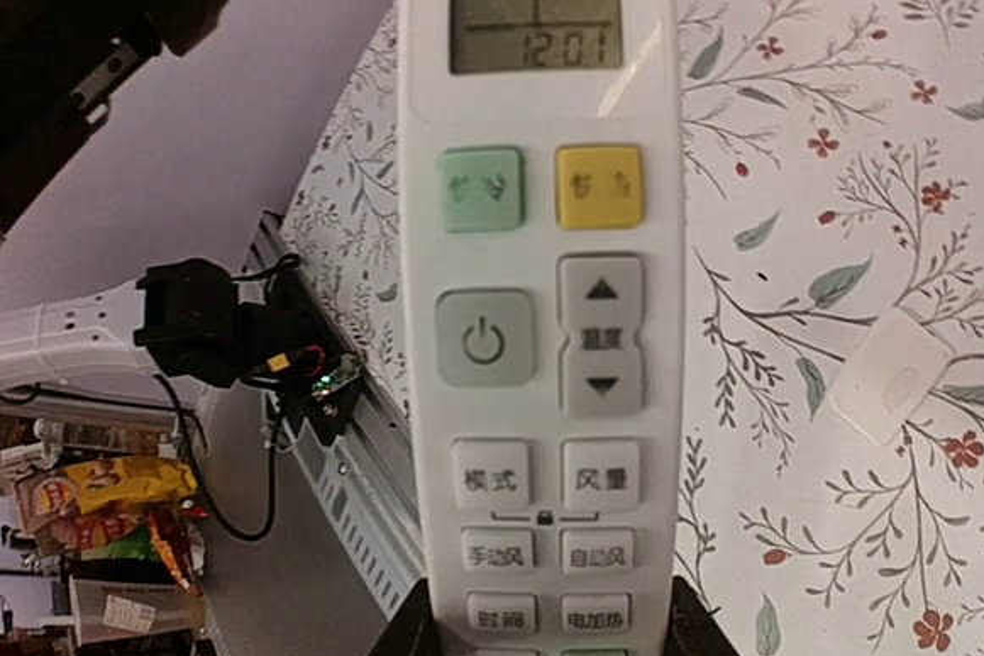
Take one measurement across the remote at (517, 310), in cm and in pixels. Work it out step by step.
Physical span: about 3.4 cm
Opposite edges: (405, 310), (683, 310)
Span in pixels = 683 - 405 = 278 px
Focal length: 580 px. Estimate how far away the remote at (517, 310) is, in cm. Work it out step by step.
Depth = focal length * physical span / span in pixels = 580 * 3.4 / 278 = 7.1 cm
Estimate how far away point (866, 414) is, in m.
0.204
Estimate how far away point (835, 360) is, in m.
0.219
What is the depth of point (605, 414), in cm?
7.0
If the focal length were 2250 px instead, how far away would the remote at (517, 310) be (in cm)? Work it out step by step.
Depth = focal length * physical span / span in pixels = 2250 * 3.4 / 278 = 27.5 cm
